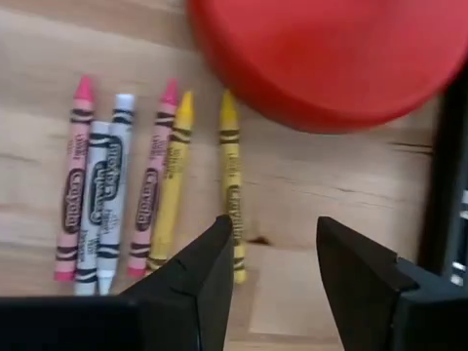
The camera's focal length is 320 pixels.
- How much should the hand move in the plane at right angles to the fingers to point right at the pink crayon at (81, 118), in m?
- The in-plane displacement between the gripper axis and the pink crayon at (81, 118) amounts to 0.088 metres to the left and 0.030 metres up.
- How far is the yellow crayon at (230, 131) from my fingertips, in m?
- From the end effector fingertips to the yellow crayon at (230, 131) it is 0.064 metres.
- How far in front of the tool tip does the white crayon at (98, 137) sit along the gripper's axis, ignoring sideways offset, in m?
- Moving straight along its axis, the tool tip reaches the level of the white crayon at (98, 137) after 0.043 metres.
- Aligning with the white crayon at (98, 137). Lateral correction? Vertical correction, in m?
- To line the gripper up with the white crayon at (98, 137), it should move 0.079 metres to the left and 0.021 metres up.
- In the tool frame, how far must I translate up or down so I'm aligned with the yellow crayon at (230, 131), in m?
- The up/down move of the end effector in its own frame that lines it up with the yellow crayon at (230, 131) is 0.022 metres up.
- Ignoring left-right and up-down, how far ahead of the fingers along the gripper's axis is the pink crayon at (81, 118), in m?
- The forward distance from the fingertips along the gripper's pointing direction to the pink crayon at (81, 118) is 0.047 metres.
